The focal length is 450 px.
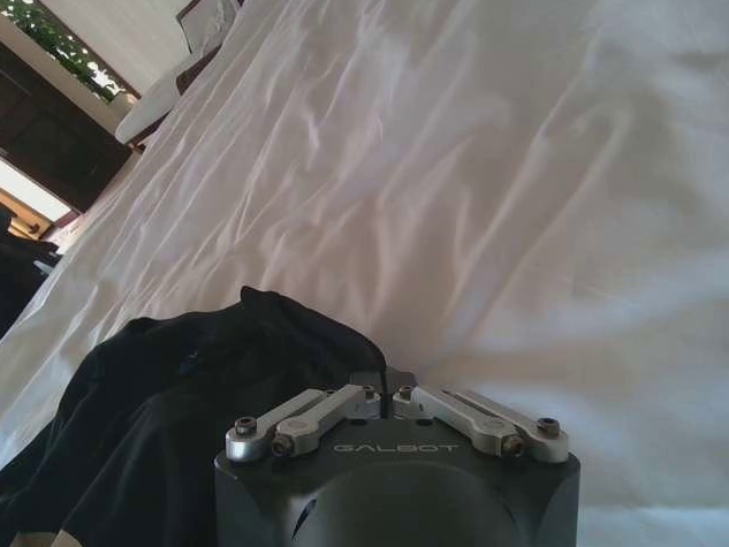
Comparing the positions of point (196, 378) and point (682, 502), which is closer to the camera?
point (682, 502)

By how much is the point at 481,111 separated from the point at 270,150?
267 mm

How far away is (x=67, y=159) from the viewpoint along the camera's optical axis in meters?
4.209

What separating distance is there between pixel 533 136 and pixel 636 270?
121 millimetres

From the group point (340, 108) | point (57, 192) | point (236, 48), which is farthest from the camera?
point (57, 192)

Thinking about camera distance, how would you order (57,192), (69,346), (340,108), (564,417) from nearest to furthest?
1. (564,417)
2. (340,108)
3. (69,346)
4. (57,192)

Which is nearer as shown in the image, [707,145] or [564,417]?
[564,417]

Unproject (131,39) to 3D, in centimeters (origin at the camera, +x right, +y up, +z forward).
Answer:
(-189.2, 190.4, 361.5)

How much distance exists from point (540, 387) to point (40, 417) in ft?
1.594

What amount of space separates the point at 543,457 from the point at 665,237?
0.129 m

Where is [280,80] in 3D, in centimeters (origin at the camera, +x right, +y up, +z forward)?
(-11.7, 26.9, 62.3)

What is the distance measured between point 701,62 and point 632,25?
0.216ft

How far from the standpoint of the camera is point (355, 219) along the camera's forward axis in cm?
33.7

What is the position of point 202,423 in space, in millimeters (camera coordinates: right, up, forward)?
(-92, -85, 252)

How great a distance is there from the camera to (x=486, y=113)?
317mm

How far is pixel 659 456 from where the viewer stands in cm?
15.2

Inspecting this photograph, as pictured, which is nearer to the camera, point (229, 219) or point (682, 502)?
point (682, 502)

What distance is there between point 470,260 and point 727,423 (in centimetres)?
13.2

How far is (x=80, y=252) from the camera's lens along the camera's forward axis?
0.664m

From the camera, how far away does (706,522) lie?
0.446ft

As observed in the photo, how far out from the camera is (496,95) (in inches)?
12.66

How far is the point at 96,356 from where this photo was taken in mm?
360

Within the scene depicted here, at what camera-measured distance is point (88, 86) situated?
4748mm
